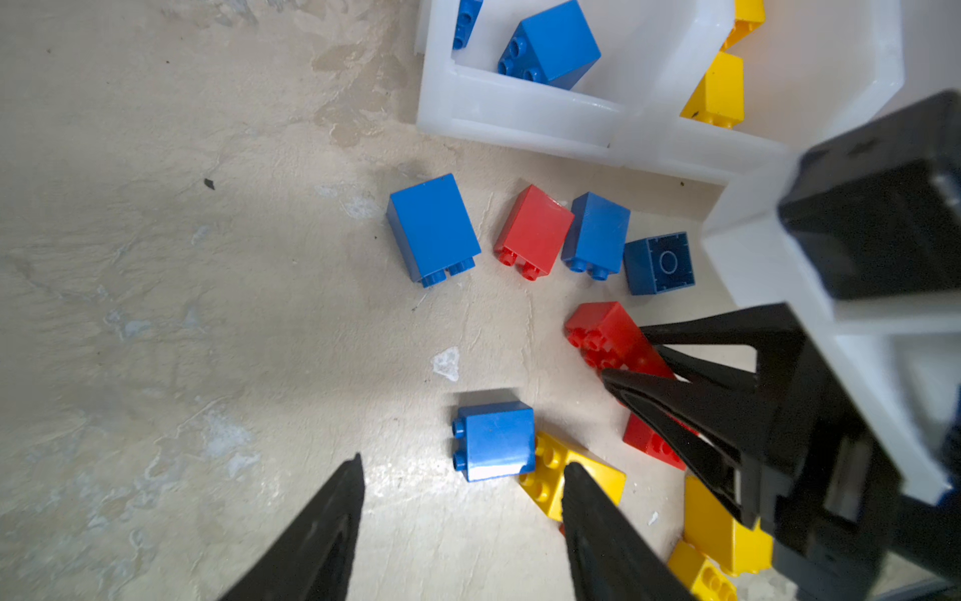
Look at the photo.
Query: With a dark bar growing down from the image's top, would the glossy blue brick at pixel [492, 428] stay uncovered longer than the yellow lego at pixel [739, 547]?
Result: no
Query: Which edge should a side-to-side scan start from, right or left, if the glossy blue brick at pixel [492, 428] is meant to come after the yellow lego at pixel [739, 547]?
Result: right
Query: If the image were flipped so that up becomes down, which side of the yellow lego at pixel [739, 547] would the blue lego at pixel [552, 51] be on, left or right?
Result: left
